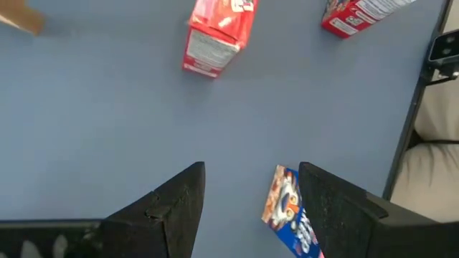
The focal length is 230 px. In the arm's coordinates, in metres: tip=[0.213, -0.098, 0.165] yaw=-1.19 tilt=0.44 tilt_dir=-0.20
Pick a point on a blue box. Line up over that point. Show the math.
Blue box: at (287, 211)
Going straight down, the gripper lands at: (204, 149)
Error right in the picture ~ 0.076 m
Error up in the picture ~ -0.060 m
Picture right, in the arm's axes = (cos(yaw), sin(yaw)) = (cos(-1.19), sin(-1.19)) = (0.372, -0.928)
Picture up, in the arm's axes = (-sin(yaw), cos(yaw)) = (0.928, 0.372)
Move = error right * picture right + error up * picture up = 0.076 * (0.372, -0.928) + (-0.060) * (0.928, 0.372) = (-0.027, -0.093) m
Target = tip + move = (0.213, -0.098) + (-0.027, -0.093) = (0.186, -0.191) m
Length of the move = sqrt((-0.027)**2 + (-0.093)**2) = 0.097 m
Lined up to begin with (within 0.02 m)? 0.097 >= 0.02, so no
